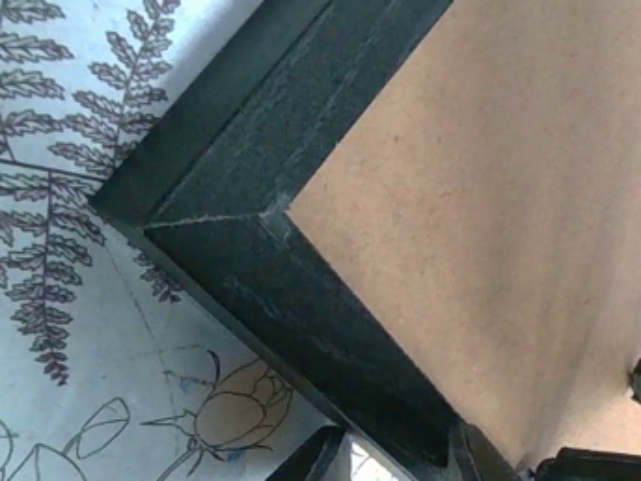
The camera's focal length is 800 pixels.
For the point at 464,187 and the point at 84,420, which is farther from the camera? The point at 464,187.
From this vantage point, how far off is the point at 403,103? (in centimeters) Roughly 12.7 cm from the viewpoint.
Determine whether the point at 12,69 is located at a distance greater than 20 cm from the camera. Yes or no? no
